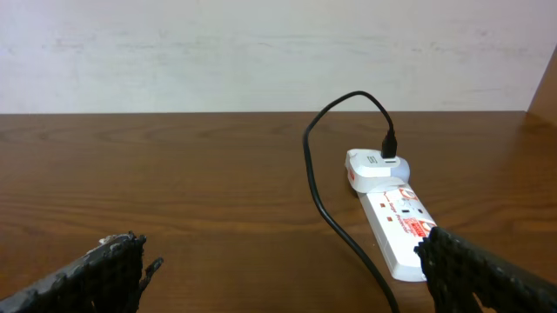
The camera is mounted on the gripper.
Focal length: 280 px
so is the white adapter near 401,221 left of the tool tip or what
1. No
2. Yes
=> 1
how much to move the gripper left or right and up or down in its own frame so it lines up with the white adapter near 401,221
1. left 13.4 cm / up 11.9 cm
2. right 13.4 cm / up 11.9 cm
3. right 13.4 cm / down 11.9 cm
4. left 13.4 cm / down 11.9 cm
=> 3
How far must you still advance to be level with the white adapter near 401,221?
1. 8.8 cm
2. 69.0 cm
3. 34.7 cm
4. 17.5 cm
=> 4
